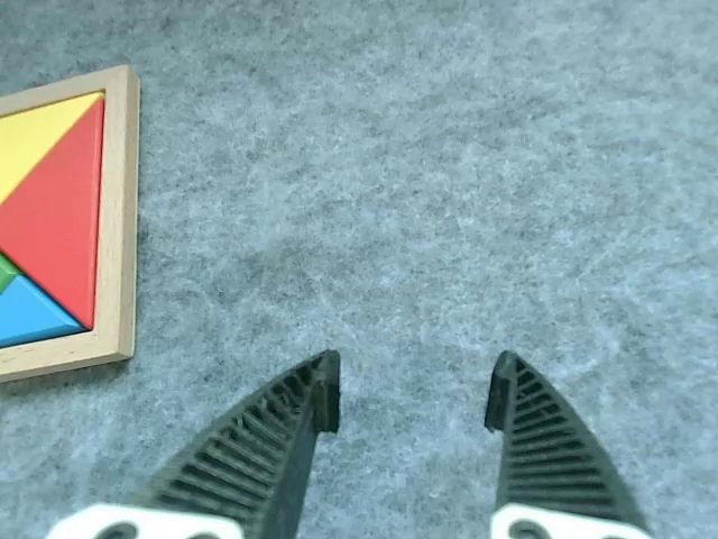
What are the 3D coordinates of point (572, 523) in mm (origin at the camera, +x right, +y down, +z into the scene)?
(29, 37, 73)

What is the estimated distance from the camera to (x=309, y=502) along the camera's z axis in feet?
0.473

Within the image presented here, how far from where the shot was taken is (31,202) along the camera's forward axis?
0.188 m

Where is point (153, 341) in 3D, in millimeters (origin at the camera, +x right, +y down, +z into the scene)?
(-73, 24, 170)

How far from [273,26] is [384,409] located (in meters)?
0.160

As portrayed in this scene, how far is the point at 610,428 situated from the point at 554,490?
66mm

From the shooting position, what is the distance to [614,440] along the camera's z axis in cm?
13.6

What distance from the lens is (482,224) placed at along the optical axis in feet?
0.535

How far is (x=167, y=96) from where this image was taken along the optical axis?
0.207 metres

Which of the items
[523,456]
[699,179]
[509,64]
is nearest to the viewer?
[523,456]

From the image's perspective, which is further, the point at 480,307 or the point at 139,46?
the point at 139,46

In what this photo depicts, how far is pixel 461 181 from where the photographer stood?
170 millimetres

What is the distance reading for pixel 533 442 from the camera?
0.093 m

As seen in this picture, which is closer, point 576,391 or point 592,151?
point 576,391

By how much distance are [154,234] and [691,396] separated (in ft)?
0.585

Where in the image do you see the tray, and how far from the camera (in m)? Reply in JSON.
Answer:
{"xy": [119, 213], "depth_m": 0.180}

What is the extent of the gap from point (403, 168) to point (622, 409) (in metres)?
0.100

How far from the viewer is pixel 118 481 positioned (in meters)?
0.156
